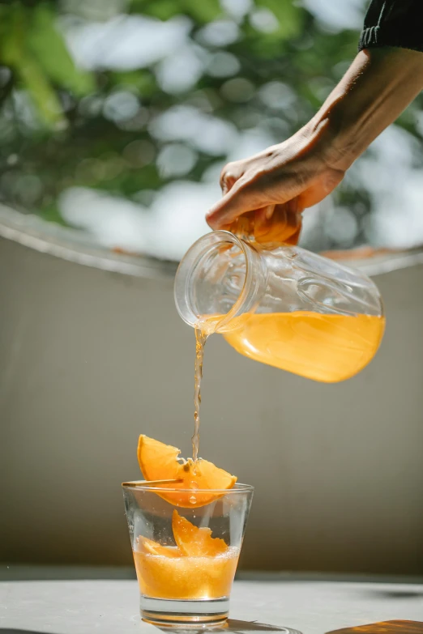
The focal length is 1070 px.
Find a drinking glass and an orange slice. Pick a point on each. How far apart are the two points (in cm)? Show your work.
Drinking glass: pixel (185, 550), depth: about 64.9 cm
Orange slice: pixel (181, 472), depth: about 67.4 cm
Gap in the image plane: about 4.4 cm
Depth gap = 67.4 - 64.9 = 2.5 cm
Total distance = sqrt(gap in the image plane^2 + depth gap^2) = sqrt(4.4^2 + 2.5^2) = 5.1 cm
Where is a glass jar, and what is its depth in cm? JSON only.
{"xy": [282, 305], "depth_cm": 74.1}
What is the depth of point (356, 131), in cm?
72.6
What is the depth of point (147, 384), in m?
0.964
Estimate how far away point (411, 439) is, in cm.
96.9
